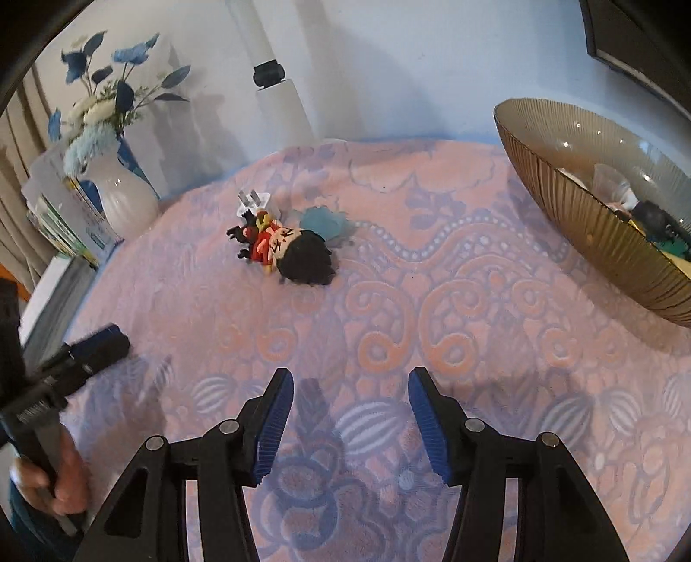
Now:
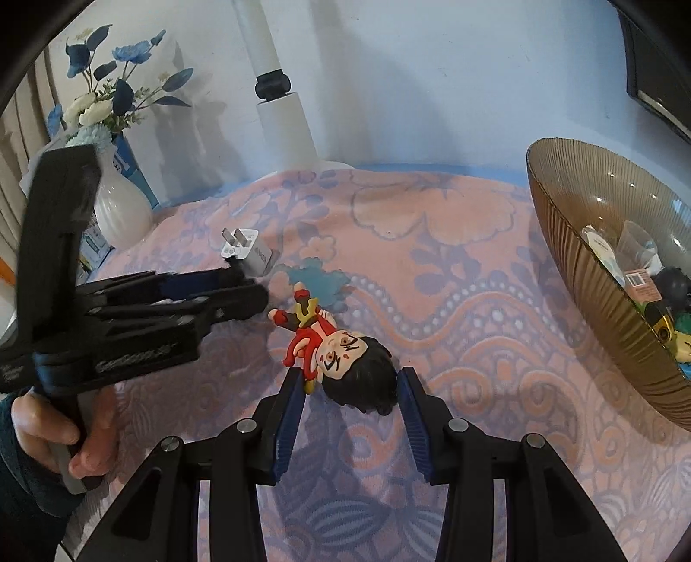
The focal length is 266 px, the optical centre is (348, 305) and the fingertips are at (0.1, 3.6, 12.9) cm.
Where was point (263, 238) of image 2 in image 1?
[275, 200]
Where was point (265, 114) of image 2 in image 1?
[264, 99]
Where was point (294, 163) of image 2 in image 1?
[293, 142]
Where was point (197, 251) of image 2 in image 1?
[208, 225]
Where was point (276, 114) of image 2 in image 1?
[273, 99]
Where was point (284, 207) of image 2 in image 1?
[289, 177]
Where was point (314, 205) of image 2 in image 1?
[315, 171]
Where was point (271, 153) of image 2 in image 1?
[271, 134]
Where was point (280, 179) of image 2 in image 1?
[281, 155]
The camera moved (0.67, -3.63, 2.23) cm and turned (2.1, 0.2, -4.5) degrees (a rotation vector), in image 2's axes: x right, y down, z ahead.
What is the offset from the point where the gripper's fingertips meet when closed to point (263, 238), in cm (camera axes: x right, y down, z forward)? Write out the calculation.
Match in image 1: (275, 200)
Lens distortion: too large to triangulate
Estimated depth ≈ 20.7 cm
Right of the camera ≈ -7.0 cm
Down from the camera ≈ -5.5 cm
From the fingertips = (right, down, depth) − fingertips = (-7.0, -5.5, 20.7) − (0.1, 3.6, 12.9) = (-7.1, -9.1, 7.8) cm
Between the fingers? no
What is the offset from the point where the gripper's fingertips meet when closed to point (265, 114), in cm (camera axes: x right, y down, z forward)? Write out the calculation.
Match in image 1: (264, 99)
Lens distortion: significant, but it mostly cancels in the depth
Without the rotation = (264, 99) rotated by (-2.1, -0.2, 4.5) degrees = (281, 108)
Parallax in x = 281 − 265 = 16 px
Pixels from centre = 281 − 348 = -67 px
Depth = (focal length × move right − pixels from centre × move ahead) / parallax = (266 × 0.67 − (-67) × 2.23) / 16 = (178.22 − (-149.41)) / 16 = 327.63 / 16 = 20.5 cm
Right of the camera ≈ -8.2 cm
Down from the camera ≈ -19.0 cm
From the fingertips = (right, down, depth) − fingertips = (-8.2, -19.0, 20.5) − (0.1, 3.6, 12.9) = (-8.3, -22.6, 7.6) cm
Between the fingers? no
